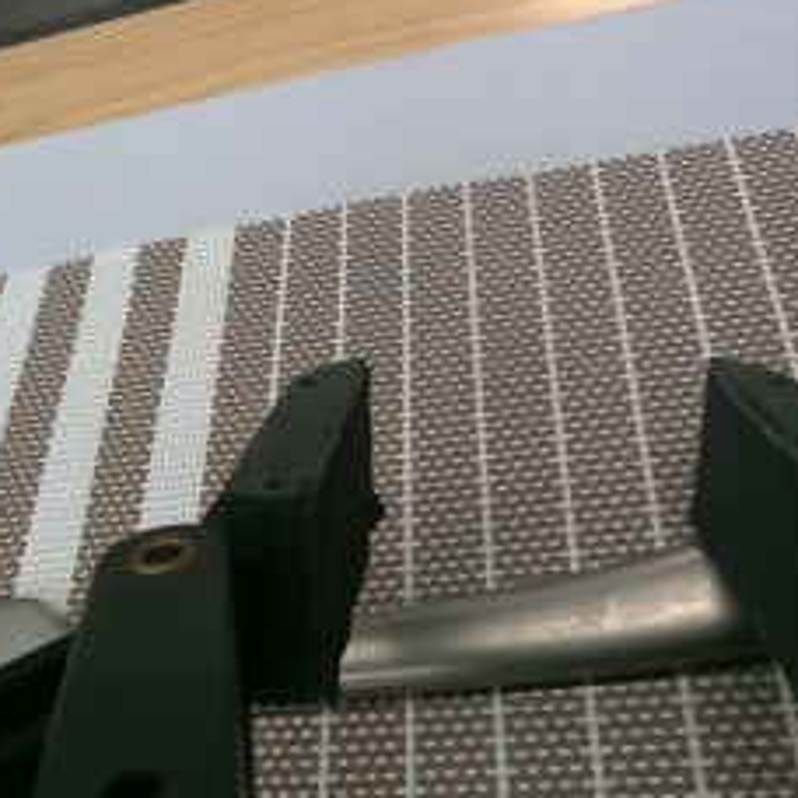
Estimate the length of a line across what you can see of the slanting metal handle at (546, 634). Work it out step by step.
Physical span ≈ 1.3 cm
Edges: (540, 583), (552, 680)
Span in the image = √((552 - 540)² + (680 - 583)²) = 98 px
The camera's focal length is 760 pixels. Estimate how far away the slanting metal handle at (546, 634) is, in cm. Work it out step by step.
Distance from the camera = focal length × physical span / span in the image = 760 × 1.3 / 98 = 10.1 cm
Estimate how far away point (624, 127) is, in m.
0.157
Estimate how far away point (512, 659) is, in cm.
10.7
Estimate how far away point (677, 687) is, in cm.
10.5
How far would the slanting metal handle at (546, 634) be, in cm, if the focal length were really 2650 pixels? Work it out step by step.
Distance from the camera = focal length × physical span / span in the image = 2650 × 1.3 / 98 = 35.2 cm
